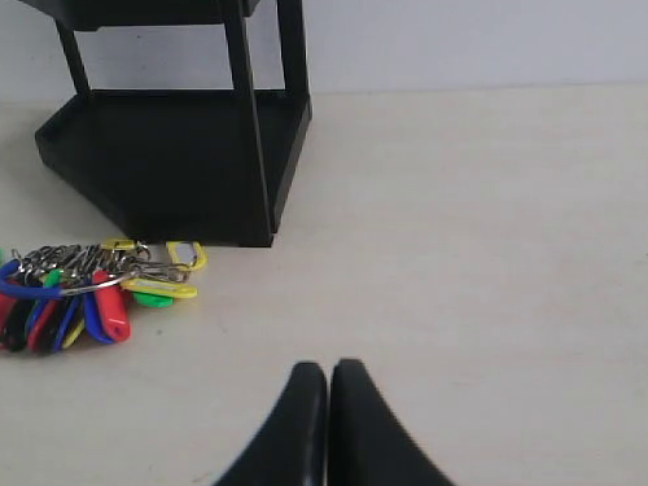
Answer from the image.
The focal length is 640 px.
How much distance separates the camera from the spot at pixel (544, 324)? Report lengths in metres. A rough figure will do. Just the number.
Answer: 0.37
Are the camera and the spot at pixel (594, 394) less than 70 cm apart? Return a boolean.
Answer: True
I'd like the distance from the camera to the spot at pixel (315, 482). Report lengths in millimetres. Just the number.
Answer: 79
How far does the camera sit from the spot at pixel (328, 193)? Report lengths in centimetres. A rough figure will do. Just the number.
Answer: 51
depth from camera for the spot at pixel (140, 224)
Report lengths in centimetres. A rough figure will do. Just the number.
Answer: 46
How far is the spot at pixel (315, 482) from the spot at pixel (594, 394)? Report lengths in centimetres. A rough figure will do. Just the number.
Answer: 29
